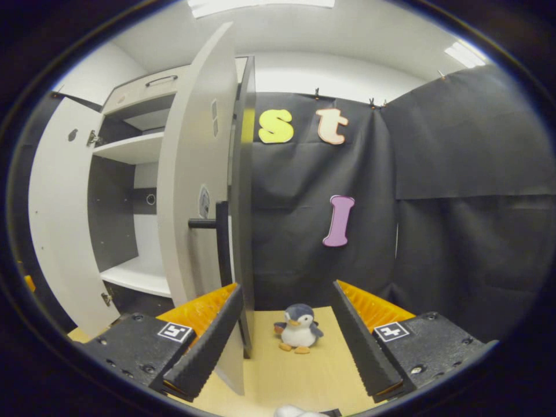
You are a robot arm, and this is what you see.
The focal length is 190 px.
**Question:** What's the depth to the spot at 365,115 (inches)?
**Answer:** About 35.8 inches

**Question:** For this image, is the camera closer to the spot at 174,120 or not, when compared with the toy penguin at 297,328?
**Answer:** Yep

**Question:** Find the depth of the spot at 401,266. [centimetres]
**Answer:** About 87.8 centimetres

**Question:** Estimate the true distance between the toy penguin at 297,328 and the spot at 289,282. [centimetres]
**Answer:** About 39.2 centimetres

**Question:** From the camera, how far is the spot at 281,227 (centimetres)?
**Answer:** About 92.7 centimetres

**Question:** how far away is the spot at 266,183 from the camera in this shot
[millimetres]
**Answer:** About 922 millimetres

